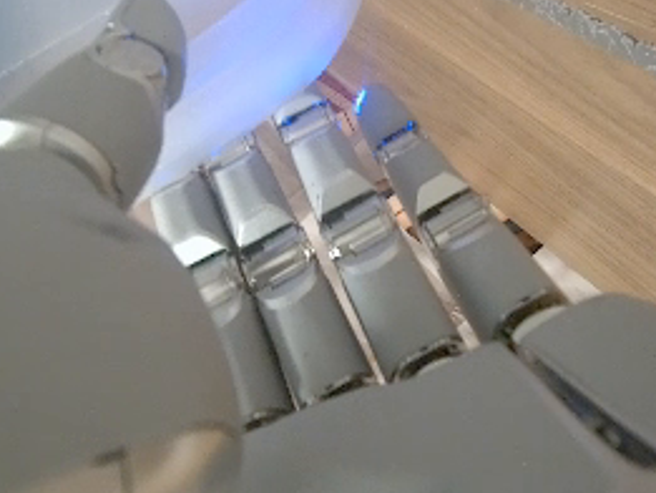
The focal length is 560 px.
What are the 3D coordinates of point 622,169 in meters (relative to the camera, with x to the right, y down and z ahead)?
(0.194, -0.046, 0.370)

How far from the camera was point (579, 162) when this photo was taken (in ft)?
1.328

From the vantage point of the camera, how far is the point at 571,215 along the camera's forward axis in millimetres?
460

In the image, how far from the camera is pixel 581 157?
0.398m

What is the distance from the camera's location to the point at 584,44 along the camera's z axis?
1.068ft

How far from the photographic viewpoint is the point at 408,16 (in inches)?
18.55

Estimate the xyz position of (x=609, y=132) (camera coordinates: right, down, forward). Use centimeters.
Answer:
(17.9, -6.7, 35.9)

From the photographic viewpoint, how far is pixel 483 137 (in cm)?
49.9

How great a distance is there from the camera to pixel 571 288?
0.523 metres

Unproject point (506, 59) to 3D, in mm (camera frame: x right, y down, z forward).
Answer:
(126, -122, 400)

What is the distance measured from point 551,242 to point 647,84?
23.7 cm

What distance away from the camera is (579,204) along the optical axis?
0.443 meters

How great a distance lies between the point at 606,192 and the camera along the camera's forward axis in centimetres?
40.3
